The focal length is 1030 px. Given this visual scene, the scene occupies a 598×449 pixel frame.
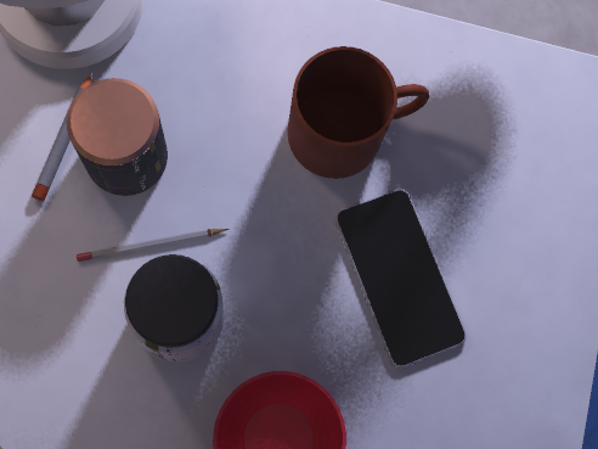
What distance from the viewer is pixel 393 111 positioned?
85.1 centimetres

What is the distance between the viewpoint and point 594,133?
0.968 meters

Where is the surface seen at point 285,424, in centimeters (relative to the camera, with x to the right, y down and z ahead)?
(-1.2, 17.0, 89.2)

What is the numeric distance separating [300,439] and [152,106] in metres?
0.308

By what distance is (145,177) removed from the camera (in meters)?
0.889

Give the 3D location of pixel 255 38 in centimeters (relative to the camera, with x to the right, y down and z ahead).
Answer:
(-4.1, -17.6, 96.9)

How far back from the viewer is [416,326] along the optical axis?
91.1cm

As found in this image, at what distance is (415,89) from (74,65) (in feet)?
1.026

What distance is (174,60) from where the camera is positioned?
960mm

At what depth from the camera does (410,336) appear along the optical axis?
0.909 m

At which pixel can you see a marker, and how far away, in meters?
[55, 155], 0.922 meters

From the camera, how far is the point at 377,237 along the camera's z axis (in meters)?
0.927

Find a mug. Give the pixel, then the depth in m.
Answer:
(344, 111), 0.955 m

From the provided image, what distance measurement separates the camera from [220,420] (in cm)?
85.9
